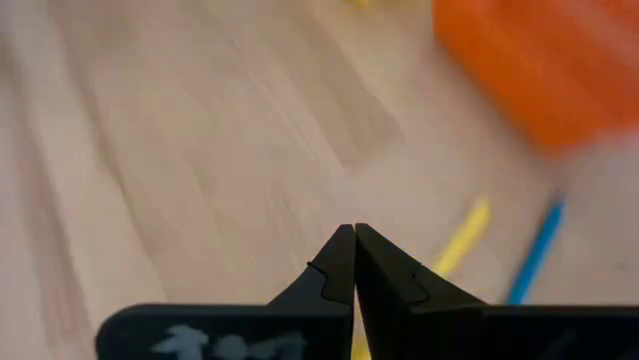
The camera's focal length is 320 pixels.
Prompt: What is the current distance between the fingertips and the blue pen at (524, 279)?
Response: Distance is 5.2in.

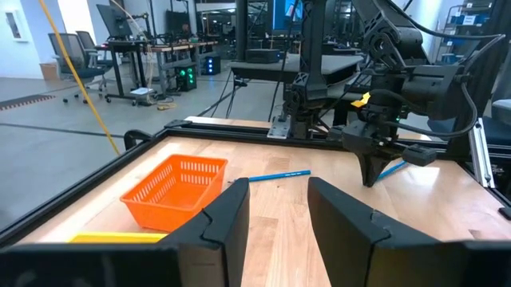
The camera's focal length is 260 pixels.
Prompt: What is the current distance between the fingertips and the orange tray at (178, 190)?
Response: Distance is 15.8in.

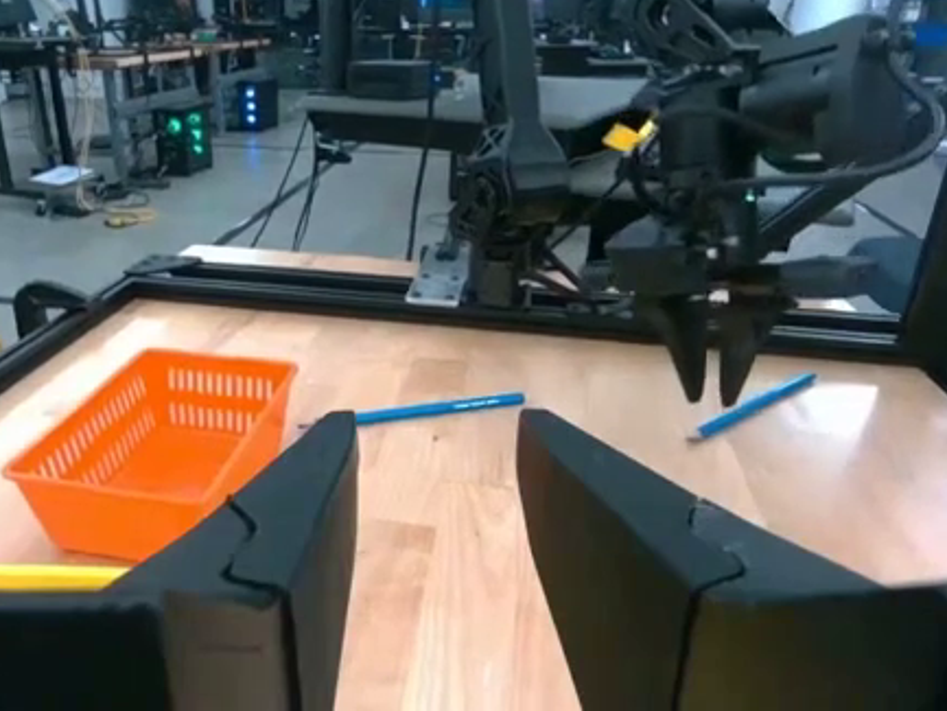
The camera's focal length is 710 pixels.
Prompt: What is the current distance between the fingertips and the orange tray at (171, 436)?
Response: Distance is 16.1in.

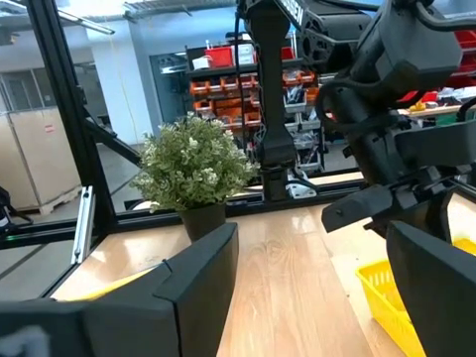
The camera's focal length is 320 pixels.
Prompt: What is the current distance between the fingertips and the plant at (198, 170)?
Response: Distance is 16.0in.

